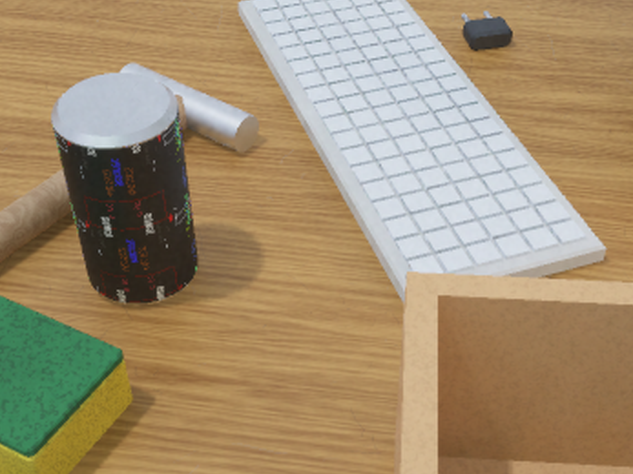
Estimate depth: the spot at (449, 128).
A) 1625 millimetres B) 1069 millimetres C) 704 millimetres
C) 704 millimetres
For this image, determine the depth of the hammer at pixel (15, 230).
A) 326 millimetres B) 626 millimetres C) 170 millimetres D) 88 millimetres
B) 626 millimetres
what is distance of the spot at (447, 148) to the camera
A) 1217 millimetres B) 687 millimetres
B) 687 millimetres
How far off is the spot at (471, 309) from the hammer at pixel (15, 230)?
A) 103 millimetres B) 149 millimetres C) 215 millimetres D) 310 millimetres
D) 310 millimetres
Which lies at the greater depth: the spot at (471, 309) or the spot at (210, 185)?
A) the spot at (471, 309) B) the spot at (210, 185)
B) the spot at (210, 185)
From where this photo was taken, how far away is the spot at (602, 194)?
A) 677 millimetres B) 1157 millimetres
A) 677 millimetres
